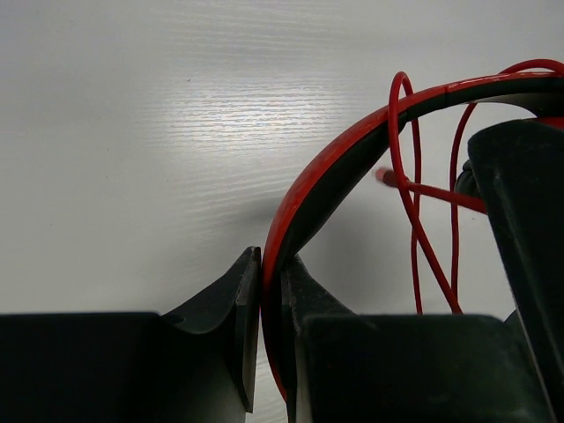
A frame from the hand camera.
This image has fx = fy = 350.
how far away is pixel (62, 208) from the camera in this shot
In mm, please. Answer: Close to 191 millimetres.
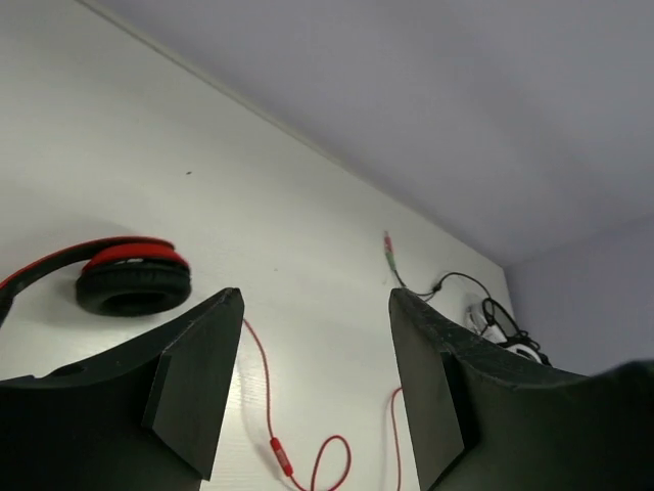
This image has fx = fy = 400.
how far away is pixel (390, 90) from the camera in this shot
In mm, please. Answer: Close to 587 millimetres.
